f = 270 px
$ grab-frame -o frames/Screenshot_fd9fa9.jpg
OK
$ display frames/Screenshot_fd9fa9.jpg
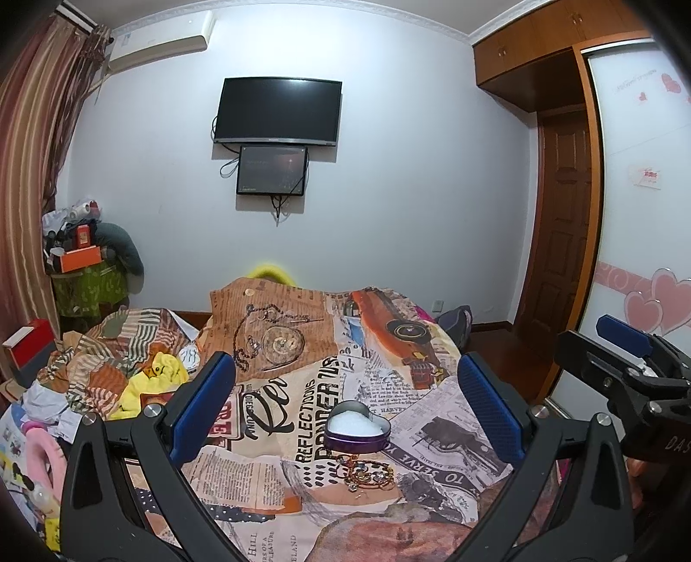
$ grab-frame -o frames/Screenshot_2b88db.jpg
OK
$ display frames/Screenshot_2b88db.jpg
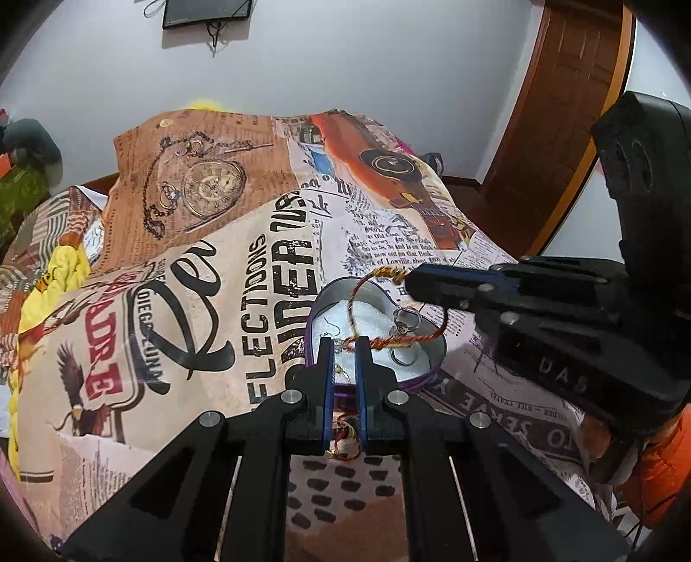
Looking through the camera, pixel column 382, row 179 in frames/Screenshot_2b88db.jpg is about 58 centimetres away.
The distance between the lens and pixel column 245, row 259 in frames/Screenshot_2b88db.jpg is 26 centimetres.
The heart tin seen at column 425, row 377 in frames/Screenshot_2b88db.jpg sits 15 centimetres from the camera.
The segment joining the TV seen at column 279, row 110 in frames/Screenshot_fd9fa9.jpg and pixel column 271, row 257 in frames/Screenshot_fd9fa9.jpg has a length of 90 centimetres.
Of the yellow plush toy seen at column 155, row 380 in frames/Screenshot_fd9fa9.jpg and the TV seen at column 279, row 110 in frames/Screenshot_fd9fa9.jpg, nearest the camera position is the yellow plush toy.
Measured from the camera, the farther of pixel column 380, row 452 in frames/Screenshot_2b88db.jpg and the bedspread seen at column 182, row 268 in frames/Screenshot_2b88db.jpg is the bedspread seen at column 182, row 268 in frames/Screenshot_2b88db.jpg.
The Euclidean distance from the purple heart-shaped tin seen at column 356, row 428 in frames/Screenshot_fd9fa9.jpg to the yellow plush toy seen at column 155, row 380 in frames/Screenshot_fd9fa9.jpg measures 50 centimetres.
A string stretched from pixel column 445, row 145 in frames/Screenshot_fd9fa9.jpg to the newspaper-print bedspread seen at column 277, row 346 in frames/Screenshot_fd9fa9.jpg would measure 167 centimetres.
